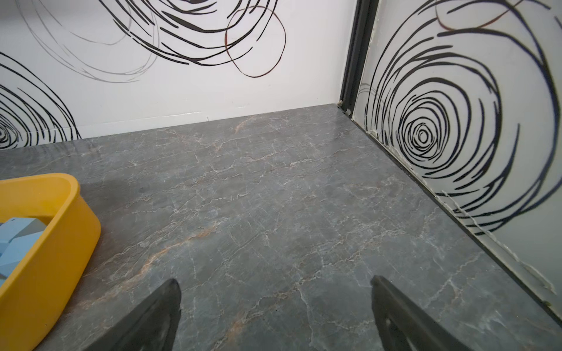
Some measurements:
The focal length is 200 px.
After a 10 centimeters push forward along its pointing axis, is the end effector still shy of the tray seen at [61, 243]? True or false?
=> False
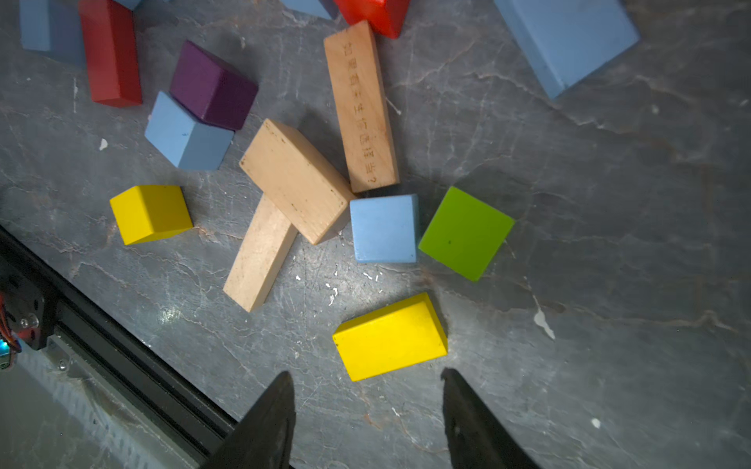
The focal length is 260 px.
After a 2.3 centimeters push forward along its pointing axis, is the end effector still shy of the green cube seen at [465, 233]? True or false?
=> True
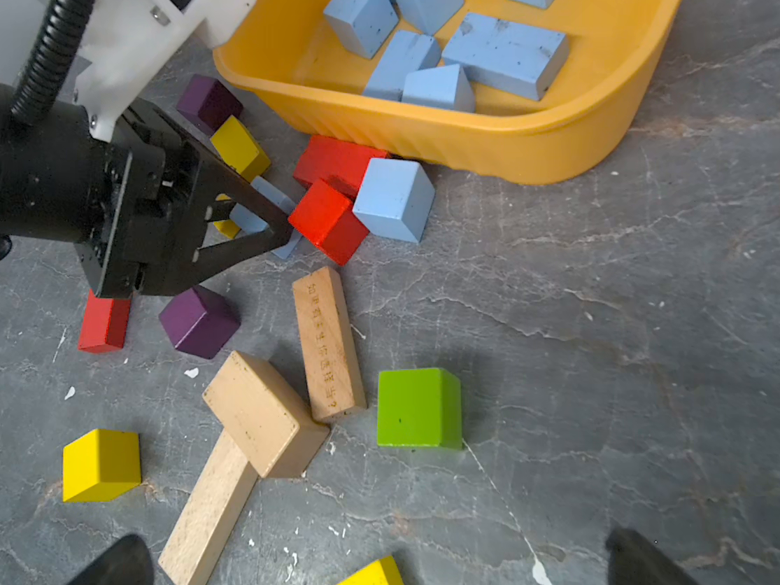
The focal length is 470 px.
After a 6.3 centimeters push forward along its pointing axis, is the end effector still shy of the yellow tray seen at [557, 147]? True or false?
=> True
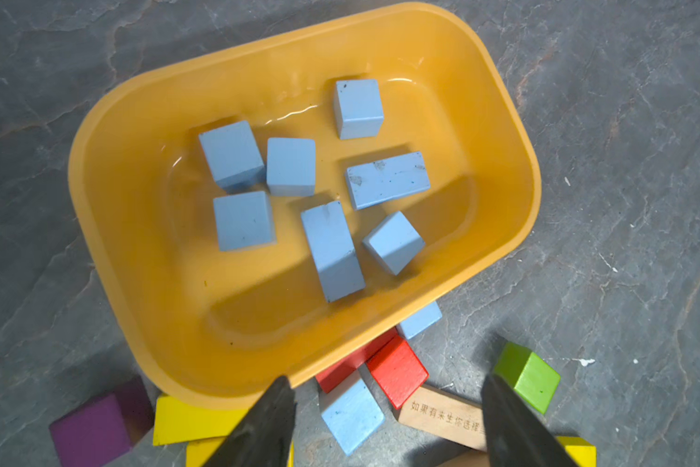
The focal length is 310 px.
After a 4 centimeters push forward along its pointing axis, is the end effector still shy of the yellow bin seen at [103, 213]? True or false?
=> True
